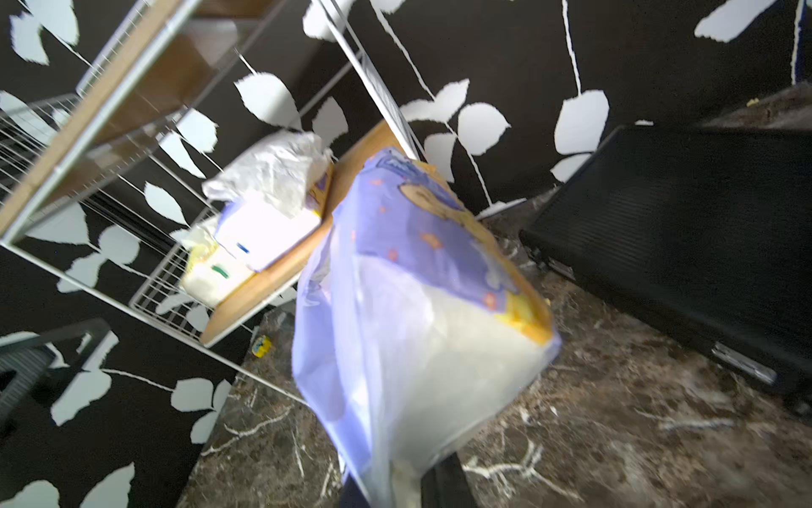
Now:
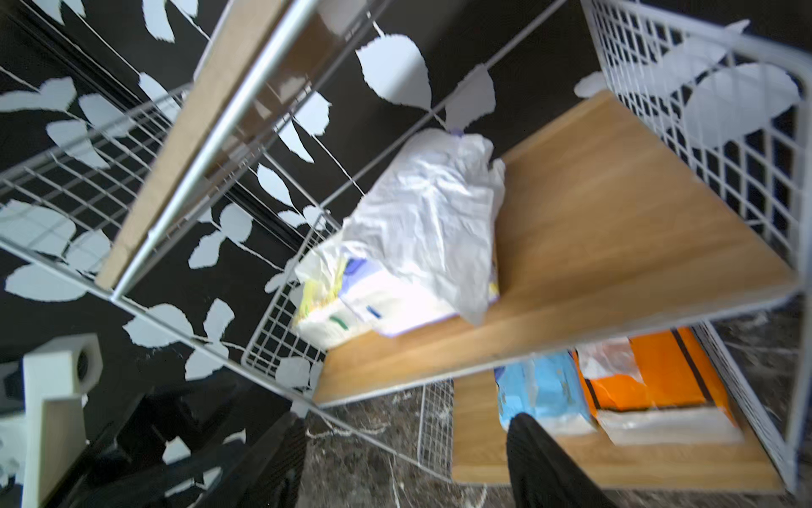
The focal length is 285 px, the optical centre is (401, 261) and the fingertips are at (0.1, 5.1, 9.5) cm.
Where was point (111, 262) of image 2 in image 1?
[12, 202]
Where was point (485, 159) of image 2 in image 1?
[315, 146]
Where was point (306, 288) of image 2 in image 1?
[192, 252]
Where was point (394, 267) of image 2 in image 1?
[240, 192]
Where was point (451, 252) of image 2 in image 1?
[278, 184]
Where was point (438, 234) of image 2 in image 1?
[271, 177]
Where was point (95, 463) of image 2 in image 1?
out of view
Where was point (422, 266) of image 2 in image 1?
[258, 190]
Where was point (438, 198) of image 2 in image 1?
[275, 161]
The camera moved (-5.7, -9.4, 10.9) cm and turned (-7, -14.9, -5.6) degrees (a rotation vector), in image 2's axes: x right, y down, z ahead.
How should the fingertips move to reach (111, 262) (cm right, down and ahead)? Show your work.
Match in image 1: (12, 202)
Lens distortion: small
With the camera's turn undone = (12, 202) rotated by (7, 14.9, 5.6) degrees = (170, 157)
Parallax in y = 157 - 262 = -105 px
Pixels from centre = 157 - 261 = -104 px
Depth = (focal length · move down - pixels from centre · move ahead) / parallax = (285 · (-9.4) - (-104) · 10.9) / (-105) = (-2679 - (-1133.6)) / (-105) = -1545.4 / (-105) = 14.7 cm
Right of the camera = (x - centre x) · depth / focal length = (111 - 401) · 14.7 / 285 = -15.0 cm
Down from the camera = (y - centre y) · depth / focal length = (262 - 261) · 14.7 / 285 = 0.1 cm
Offset = (right, down, depth) - fingertips = (-15.0, 0.1, 14.7) - (0.1, 5.1, 9.5) = (-15.1, -5.0, 5.2) cm
Would closing now pinch that exact spot? no
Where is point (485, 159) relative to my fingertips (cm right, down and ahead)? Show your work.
Match in image 1: (315, 146)
Lens distortion: small
With the camera's turn undone = (315, 146) rotated by (7, 14.9, 5.6) degrees = (402, 104)
Parallax in x = 402 - 485 = -83 px
Pixels from centre = 402 - 401 = 1 px
Depth = (focal length · move right - pixels from centre · move ahead) / parallax = (285 · (-5.7) - 1 · 10.9) / (-83) = (-1624.5 - 10.9) / (-83) = -1635.4 / (-83) = 19.7 cm
Right of the camera ≈ 5.8 cm
Down from the camera ≈ -6.5 cm
Offset = (right, down, depth) - fingertips = (5.8, -6.5, 19.7) - (0.1, 5.1, 9.5) = (5.7, -11.6, 10.2) cm
Would closing now pinch that exact spot? no
